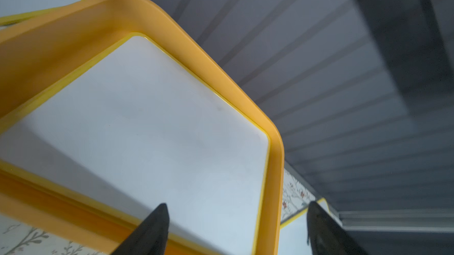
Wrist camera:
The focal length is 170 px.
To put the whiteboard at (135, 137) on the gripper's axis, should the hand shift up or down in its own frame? down
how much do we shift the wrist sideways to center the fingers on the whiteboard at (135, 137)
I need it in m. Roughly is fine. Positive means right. -0.12
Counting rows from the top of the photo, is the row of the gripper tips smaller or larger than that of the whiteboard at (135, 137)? larger
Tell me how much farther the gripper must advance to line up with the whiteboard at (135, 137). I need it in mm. 110
